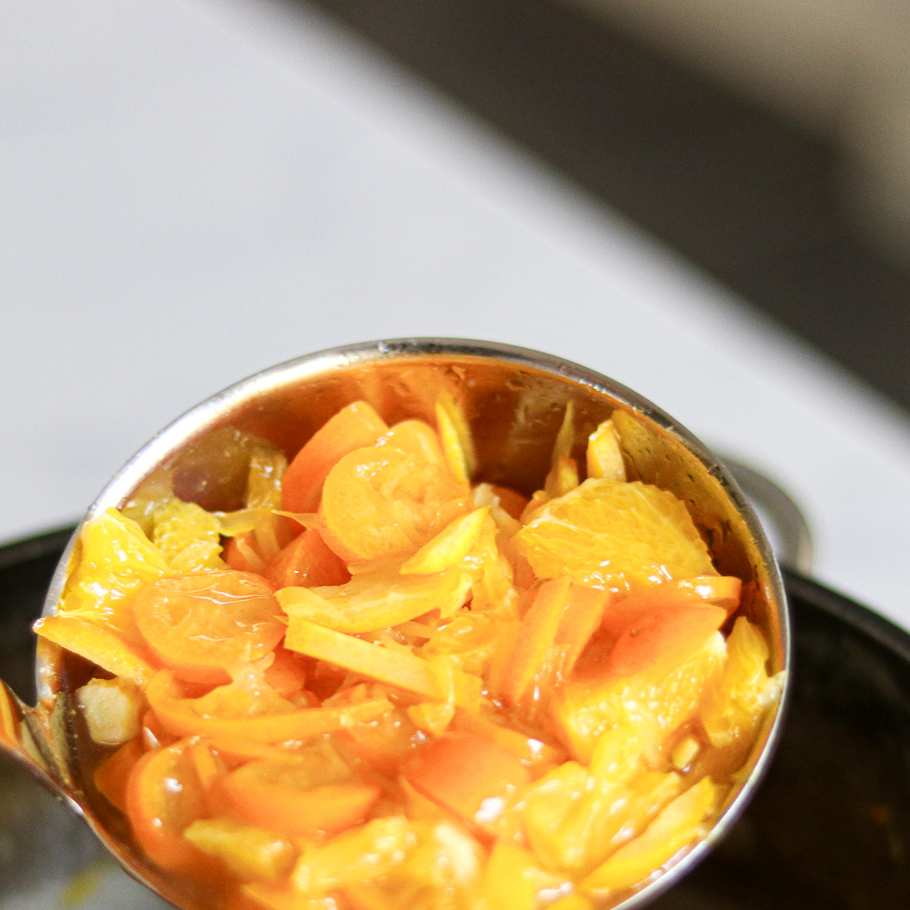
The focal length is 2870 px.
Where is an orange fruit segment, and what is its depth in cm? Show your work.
Pixel: (614, 537)
Opposite edges: (515, 535), (707, 545)
Size in pixels = √((707 - 515)² + (545 - 535)²) = 192 px
Real size ≈ 2.5 cm
Distance = focal length · real size / size in pixels = 2870 · 2.5 / 192 = 37.4 cm
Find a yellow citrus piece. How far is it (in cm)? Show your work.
Pixel: (375, 599)
Opposite edges: (283, 610), (469, 584)
Size in pixels = √((469 - 283)² + (610 - 584)²) = 188 px
Real size ≈ 2.4 cm
Distance = focal length · real size / size in pixels = 2870 · 2.4 / 188 = 36.6 cm
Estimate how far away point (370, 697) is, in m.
0.36
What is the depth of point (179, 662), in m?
0.37
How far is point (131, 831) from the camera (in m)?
0.36
